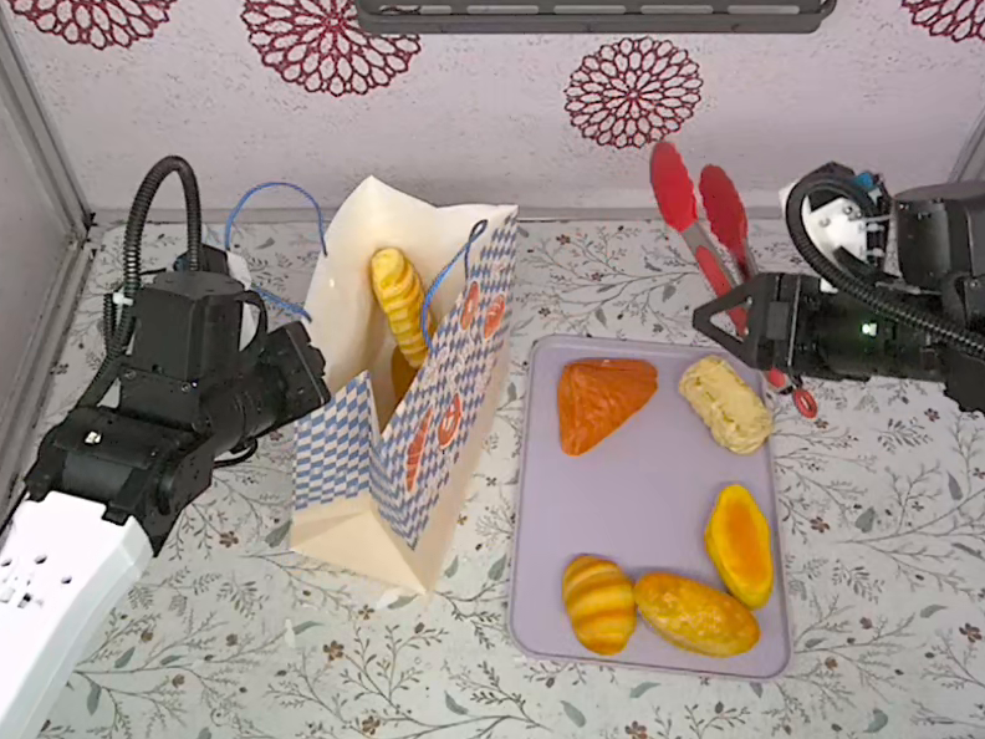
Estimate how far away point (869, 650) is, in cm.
87.6
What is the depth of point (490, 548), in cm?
93.9
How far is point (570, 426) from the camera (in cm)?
100.0
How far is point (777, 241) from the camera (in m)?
1.214
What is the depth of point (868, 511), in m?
0.968
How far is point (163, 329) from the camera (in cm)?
55.3
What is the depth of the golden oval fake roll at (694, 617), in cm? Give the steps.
Physical size ≈ 11.6 cm
Opposite edges: (633, 590), (755, 644)
Apparent size = √((755 - 633)² + (644 - 590)²) = 133 px
Focal length ≈ 930 px
Depth = focal length · physical size / apparent size = 930 · 11.6 / 133 = 81.1 cm
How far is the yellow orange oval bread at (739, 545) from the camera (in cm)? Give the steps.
Physical size ≈ 12.0 cm
Opposite edges: (733, 485), (745, 605)
Apparent size = √((745 - 733)² + (605 - 485)²) = 121 px
Depth = focal length · physical size / apparent size = 930 · 12.0 / 121 = 92.2 cm
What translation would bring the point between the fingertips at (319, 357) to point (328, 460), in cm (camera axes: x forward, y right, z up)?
1.5, 0.6, -8.9
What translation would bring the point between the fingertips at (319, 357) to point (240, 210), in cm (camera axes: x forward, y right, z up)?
-1.6, -6.2, 12.2
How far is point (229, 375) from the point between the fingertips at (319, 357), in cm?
18.7
